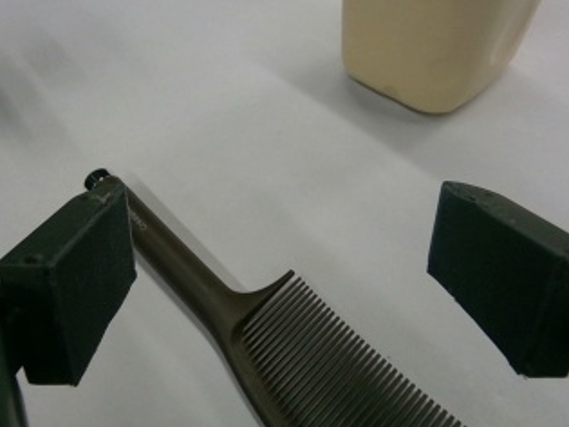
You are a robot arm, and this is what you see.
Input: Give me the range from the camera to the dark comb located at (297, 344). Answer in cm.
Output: ~16.0 centimeters
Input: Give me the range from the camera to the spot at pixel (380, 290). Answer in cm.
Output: ~17.7 centimeters
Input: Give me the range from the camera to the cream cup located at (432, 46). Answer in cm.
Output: ~19.3 centimeters
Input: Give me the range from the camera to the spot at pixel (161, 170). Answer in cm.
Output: ~22.6 centimeters
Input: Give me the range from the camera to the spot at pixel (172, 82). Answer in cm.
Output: ~27.2 centimeters
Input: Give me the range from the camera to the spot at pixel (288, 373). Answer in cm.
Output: ~15.4 centimeters
